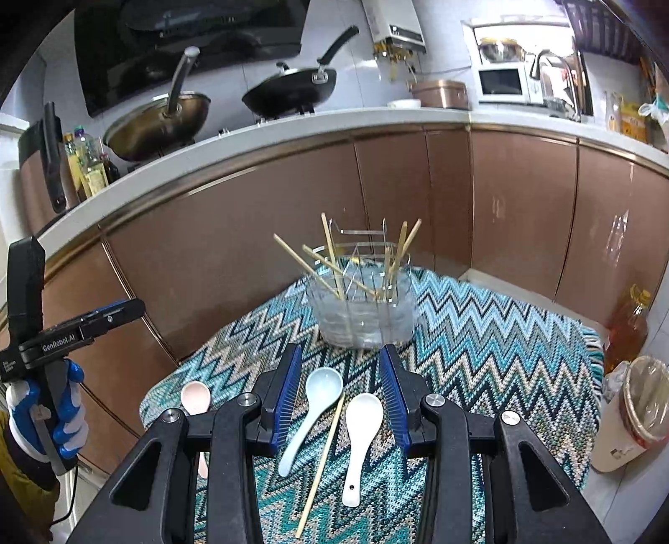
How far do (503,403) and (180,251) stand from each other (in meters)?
0.557

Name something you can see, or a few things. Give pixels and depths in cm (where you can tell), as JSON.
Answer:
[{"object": "lined bin", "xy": [631, 414]}, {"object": "pale blue spoon", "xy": [312, 412], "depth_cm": 28.8}, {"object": "utensil holder", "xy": [364, 314], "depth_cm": 32.6}, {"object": "pink spoon", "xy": [195, 398], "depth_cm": 31.3}, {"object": "white spoon", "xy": [360, 435], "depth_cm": 25.0}, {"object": "oil bottle", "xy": [629, 327]}]

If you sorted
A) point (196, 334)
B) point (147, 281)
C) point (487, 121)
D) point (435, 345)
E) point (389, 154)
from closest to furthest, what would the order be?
point (435, 345) < point (147, 281) < point (196, 334) < point (389, 154) < point (487, 121)

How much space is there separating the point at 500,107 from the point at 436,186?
0.897 m

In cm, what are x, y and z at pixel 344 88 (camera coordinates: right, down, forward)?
(2.2, -98.6, 101.7)

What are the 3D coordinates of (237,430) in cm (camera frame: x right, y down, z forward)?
(-3.1, 4.3, 6.4)

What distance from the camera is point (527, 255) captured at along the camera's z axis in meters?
0.849

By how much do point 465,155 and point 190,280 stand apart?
99.6cm

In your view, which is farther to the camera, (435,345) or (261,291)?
(261,291)

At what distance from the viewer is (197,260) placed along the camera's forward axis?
436 millimetres

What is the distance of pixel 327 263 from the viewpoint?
1.071 feet

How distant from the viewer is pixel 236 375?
0.367 m

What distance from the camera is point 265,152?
17.15 inches

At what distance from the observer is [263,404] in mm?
78

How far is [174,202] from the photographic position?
14.51 inches

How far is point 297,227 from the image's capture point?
0.541 metres

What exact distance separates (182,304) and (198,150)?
0.969 feet

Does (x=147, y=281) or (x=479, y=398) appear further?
(x=147, y=281)
